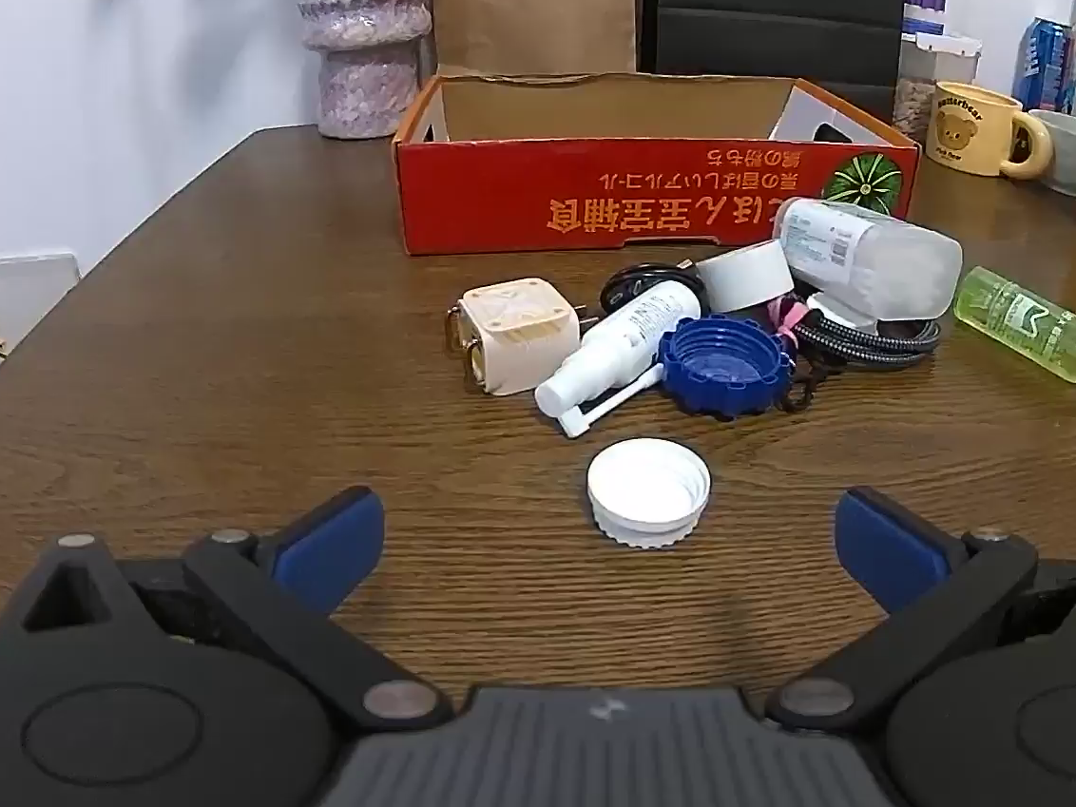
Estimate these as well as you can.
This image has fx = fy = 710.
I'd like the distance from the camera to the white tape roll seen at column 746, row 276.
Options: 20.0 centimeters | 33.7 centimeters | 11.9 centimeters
33.7 centimeters
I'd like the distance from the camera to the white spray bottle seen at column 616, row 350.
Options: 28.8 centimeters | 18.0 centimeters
28.8 centimeters
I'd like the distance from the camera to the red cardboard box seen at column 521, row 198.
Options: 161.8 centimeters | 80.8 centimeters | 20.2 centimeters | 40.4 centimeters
40.4 centimeters
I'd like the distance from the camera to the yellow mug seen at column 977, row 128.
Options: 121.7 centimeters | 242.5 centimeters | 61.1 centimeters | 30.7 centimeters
61.1 centimeters
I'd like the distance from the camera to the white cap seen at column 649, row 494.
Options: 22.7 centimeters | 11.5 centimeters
22.7 centimeters
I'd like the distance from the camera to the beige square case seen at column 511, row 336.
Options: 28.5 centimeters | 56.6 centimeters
28.5 centimeters
